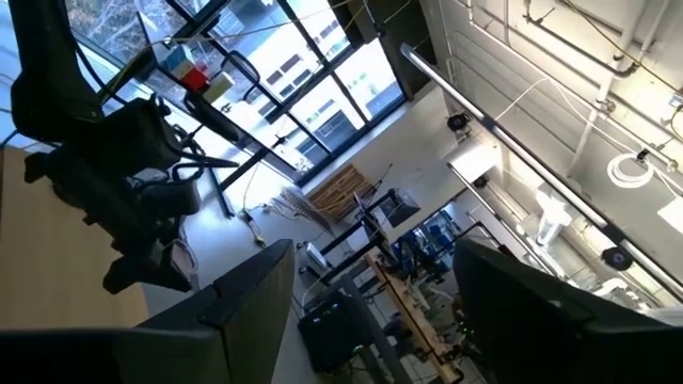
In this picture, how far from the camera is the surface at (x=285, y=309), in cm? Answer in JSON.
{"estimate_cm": 9.4}

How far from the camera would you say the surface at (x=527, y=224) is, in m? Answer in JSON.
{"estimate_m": 4.996}

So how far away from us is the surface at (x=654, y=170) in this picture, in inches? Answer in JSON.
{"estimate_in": 106.7}

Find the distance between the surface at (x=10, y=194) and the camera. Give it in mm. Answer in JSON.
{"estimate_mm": 501}

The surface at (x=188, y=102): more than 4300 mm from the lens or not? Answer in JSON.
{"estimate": false}

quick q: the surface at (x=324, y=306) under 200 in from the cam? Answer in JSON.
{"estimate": true}

